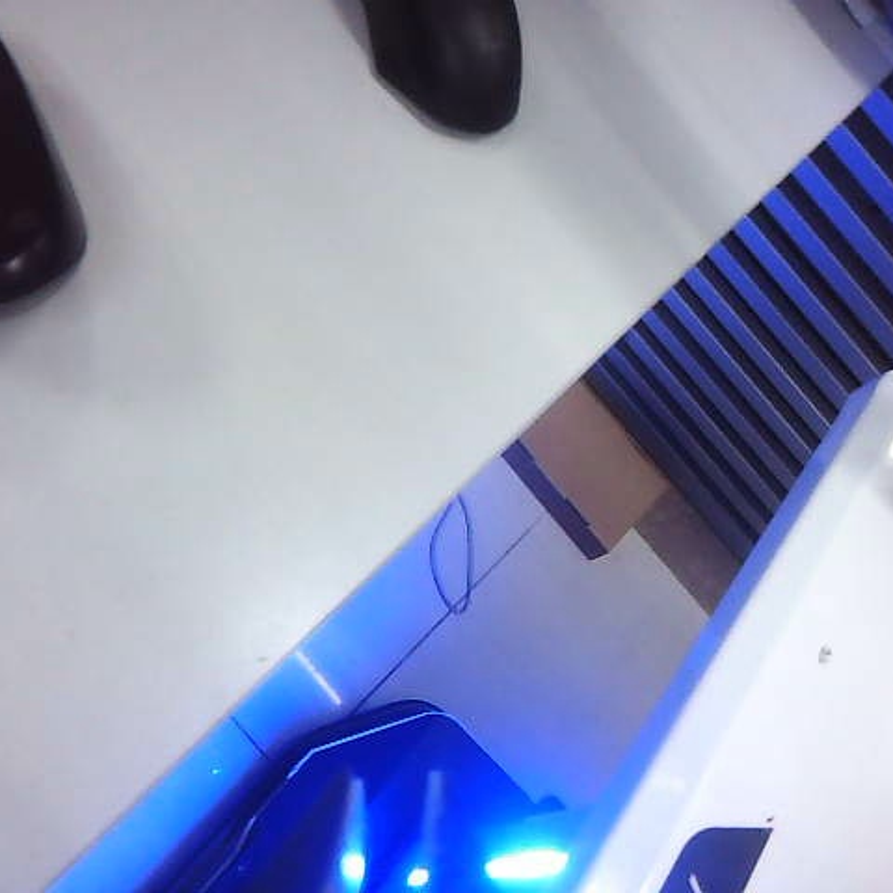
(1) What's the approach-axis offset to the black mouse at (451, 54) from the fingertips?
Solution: The fingertips would come level with the black mouse at (451, 54) after a forward move of 30.2 cm.
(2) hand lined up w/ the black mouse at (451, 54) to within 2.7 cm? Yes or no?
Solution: No
